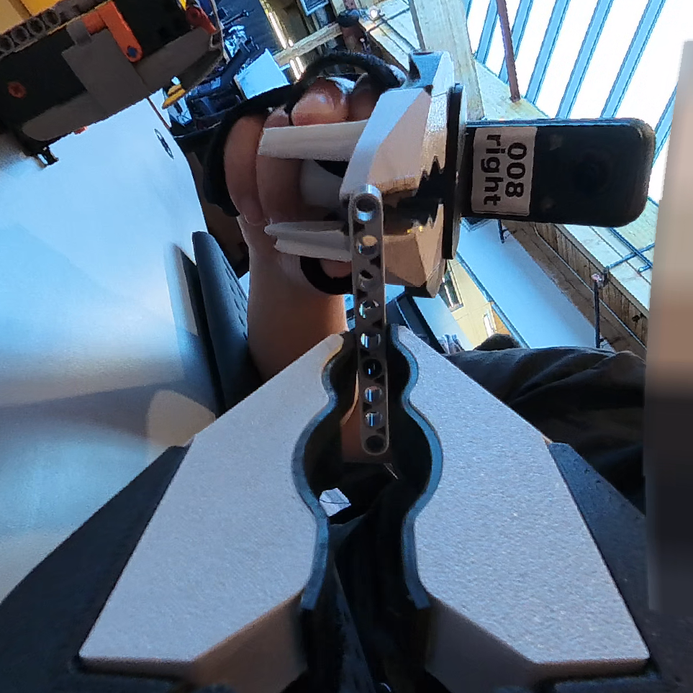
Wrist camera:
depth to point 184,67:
29.6 centimeters
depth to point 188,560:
7.5 centimeters
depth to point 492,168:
27.9 centimeters
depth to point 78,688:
6.1 centimeters
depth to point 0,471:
17.3 centimeters
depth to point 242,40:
487.8 centimeters
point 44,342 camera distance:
23.3 centimeters
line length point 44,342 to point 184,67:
15.3 centimeters
